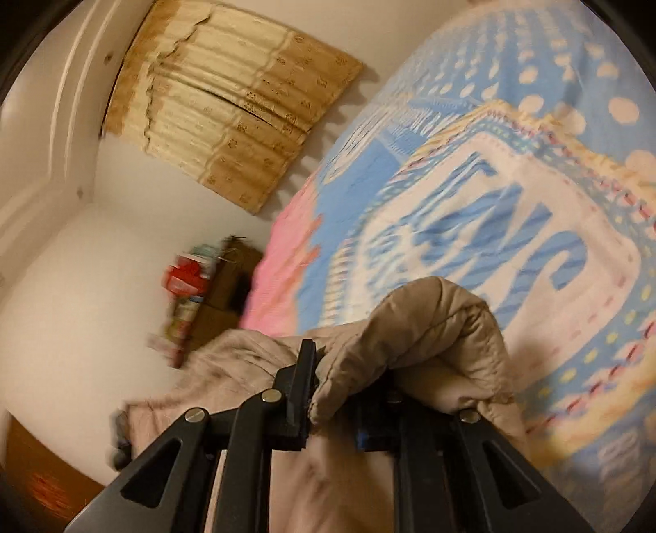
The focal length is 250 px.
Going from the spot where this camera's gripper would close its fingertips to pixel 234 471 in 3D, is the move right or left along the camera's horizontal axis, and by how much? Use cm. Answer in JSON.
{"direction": "left", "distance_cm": 2.5}

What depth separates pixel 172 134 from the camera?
1411mm

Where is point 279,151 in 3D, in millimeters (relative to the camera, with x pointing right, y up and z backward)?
(-367, 940, -1588)

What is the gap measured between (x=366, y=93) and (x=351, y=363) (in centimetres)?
188.3

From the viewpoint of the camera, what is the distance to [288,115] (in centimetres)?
141.7

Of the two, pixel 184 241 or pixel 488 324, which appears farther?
pixel 184 241

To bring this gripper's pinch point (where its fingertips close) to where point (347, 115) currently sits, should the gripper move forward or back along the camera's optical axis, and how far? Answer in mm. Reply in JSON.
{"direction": "forward", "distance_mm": 1342}

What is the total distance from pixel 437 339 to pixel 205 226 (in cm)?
234.9

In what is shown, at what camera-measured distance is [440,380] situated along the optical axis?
70 millimetres

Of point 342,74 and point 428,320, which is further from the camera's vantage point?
point 342,74

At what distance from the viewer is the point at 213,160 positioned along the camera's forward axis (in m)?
1.58

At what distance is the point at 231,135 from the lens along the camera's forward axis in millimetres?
1481

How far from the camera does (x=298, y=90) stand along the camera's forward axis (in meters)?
1.31

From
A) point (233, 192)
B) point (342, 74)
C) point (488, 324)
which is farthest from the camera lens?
point (233, 192)

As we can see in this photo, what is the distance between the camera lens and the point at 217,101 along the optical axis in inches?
51.24

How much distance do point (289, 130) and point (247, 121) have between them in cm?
32.4

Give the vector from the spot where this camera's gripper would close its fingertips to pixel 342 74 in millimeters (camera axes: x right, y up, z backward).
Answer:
(77, 1442, -1106)

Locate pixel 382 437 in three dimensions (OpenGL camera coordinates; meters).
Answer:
(0.015, -0.045, -0.061)

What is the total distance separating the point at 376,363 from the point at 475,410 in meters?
0.04

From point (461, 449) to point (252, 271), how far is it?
2.31m

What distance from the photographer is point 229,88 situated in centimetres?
125.0

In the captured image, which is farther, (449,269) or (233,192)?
(233,192)

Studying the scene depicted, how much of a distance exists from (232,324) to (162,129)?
1.73 meters

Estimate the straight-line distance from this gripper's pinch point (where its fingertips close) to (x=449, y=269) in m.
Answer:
0.10

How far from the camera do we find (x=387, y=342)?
0.07m

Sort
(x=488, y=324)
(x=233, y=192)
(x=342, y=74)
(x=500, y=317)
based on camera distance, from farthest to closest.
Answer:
1. (x=233, y=192)
2. (x=342, y=74)
3. (x=500, y=317)
4. (x=488, y=324)

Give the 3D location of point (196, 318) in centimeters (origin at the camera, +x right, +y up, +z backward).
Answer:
(-95.9, -26.1, -157.3)
